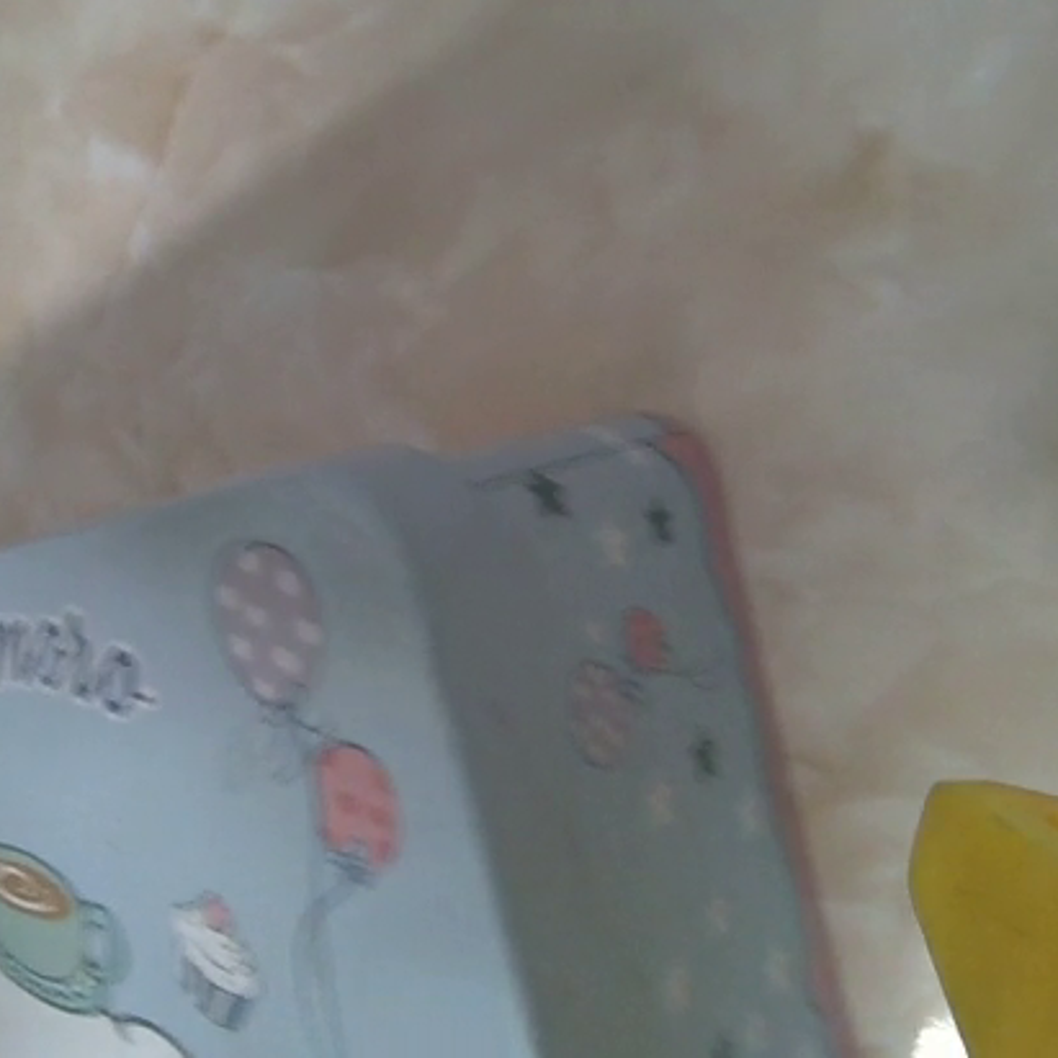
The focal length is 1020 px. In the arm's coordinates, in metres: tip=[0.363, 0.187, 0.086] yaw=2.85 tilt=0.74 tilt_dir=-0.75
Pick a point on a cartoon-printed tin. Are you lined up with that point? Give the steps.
Cartoon-printed tin: at (371, 755)
Going straight down, the gripper lands at: (450, 811)
Error right in the picture ~ -0.006 m
Error up in the picture ~ 0.006 m
Picture right, in the arm's axes = (cos(yaw), sin(yaw)) = (cos(2.85), sin(2.85)) = (-0.958, 0.287)
Picture up, in the arm's axes = (-sin(yaw), cos(yaw)) = (-0.287, -0.958)
Move = error right * picture right + error up * picture up = -0.006 * (-0.958, 0.287) + 0.006 * (-0.287, -0.958) = (0.004, -0.007) m
New position = tip + move = (0.363, 0.187) + (0.004, -0.007) = (0.367, 0.180) m
Length of the move = sqrt(0.004**2 + (-0.007)**2) = 0.008 m
Lined up (within 0.02 m)? 0.008 < 0.02, so yes
